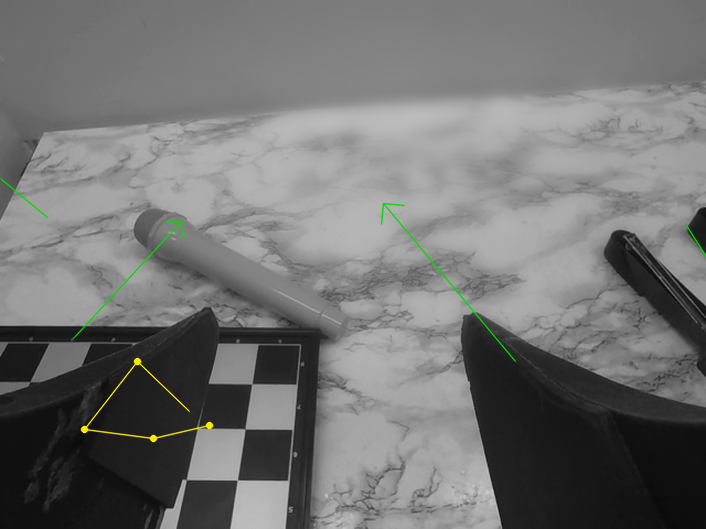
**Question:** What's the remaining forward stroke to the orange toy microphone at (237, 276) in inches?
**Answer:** 6.7 in

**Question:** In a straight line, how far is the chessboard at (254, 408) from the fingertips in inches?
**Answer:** 8.4 in

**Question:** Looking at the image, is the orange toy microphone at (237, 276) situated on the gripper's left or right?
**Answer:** left

